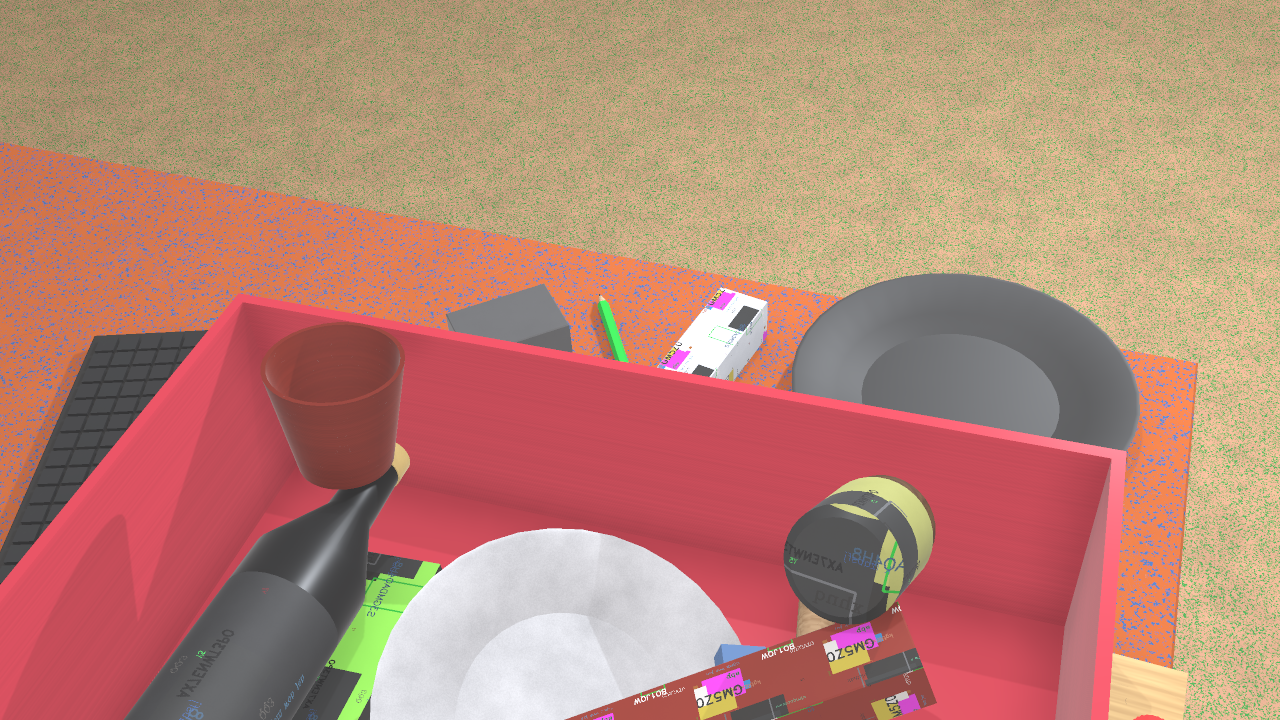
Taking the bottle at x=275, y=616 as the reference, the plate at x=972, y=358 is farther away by 33 cm.
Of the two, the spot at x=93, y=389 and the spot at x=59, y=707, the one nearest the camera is the spot at x=59, y=707.
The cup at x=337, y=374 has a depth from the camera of 87 cm.
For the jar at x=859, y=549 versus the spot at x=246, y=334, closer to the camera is the jar at x=859, y=549.
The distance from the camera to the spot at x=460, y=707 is 76 cm.
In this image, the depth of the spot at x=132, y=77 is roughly 269 cm.
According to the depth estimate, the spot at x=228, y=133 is 251 cm from the camera.
